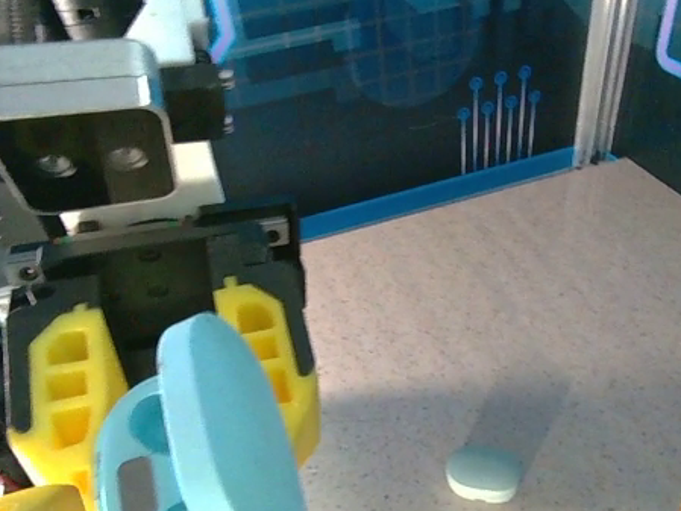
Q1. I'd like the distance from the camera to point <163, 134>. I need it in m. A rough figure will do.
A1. about 0.15 metres

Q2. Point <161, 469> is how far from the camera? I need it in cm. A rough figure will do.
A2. about 15 centimetres

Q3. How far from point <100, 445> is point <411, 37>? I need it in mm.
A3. about 699 millimetres

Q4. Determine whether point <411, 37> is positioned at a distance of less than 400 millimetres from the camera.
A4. no

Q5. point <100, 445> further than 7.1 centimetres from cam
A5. yes

